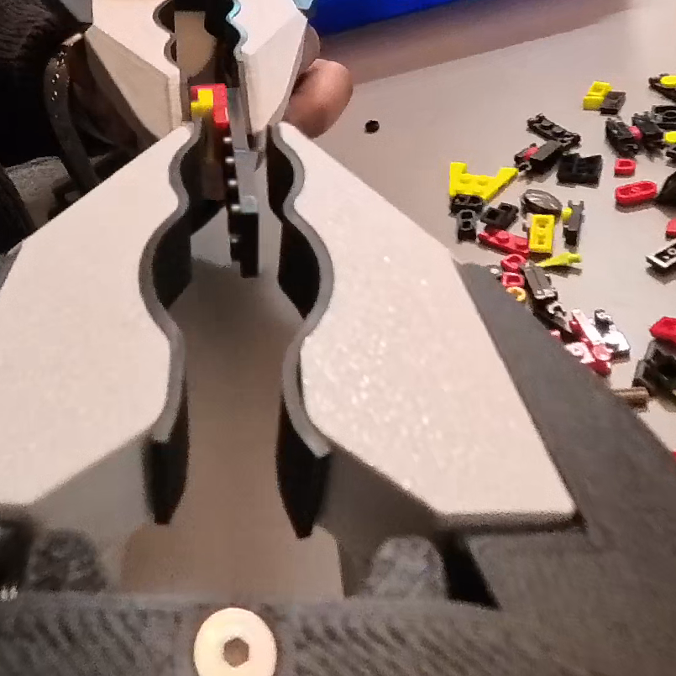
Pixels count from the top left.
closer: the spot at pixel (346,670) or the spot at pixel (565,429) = the spot at pixel (346,670)
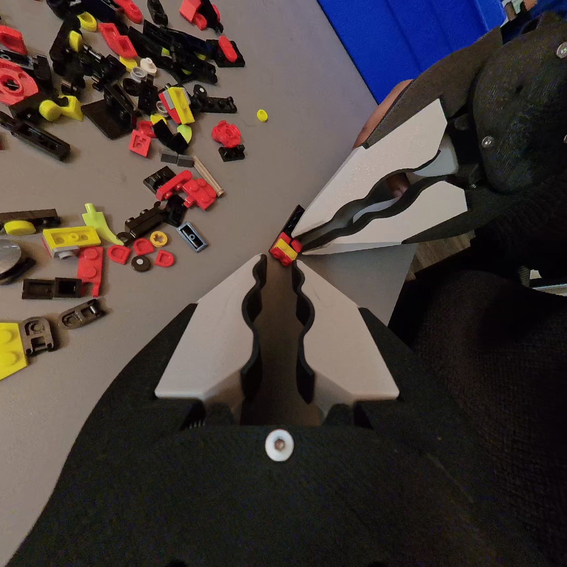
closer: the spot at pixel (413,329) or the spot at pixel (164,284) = the spot at pixel (164,284)
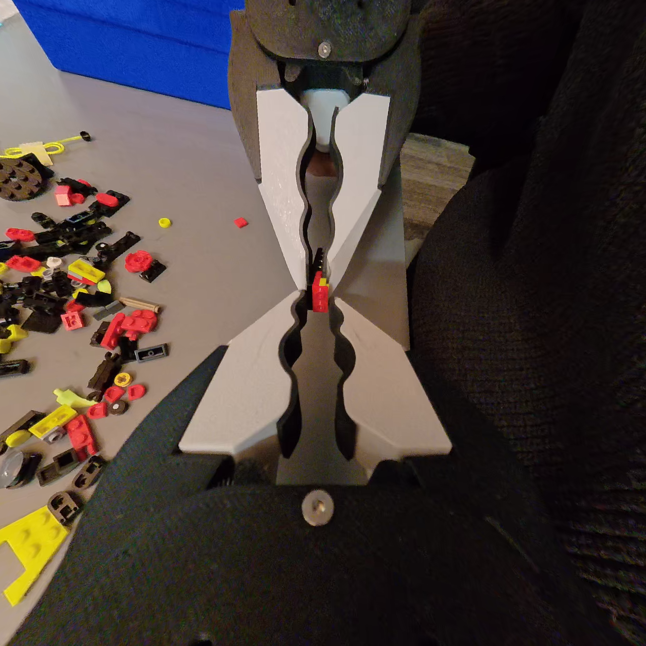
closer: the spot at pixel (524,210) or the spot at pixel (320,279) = the spot at pixel (320,279)
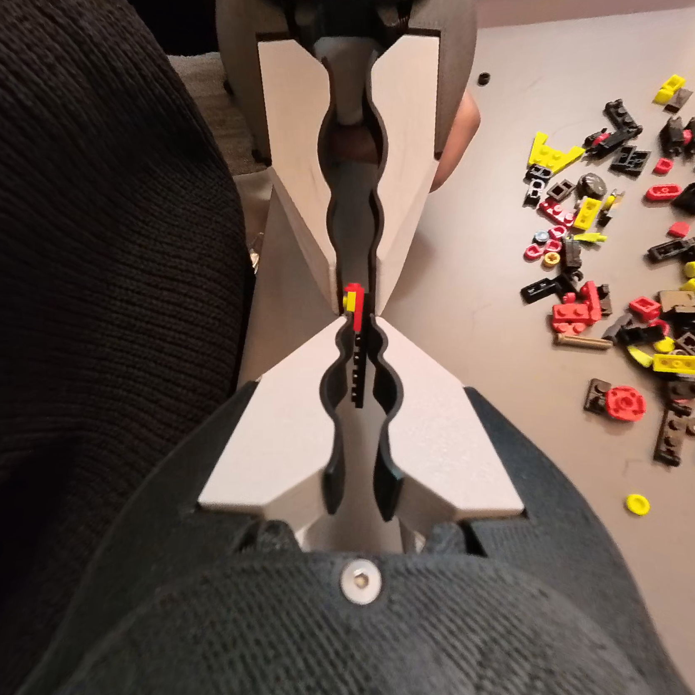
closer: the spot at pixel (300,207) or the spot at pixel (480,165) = the spot at pixel (300,207)
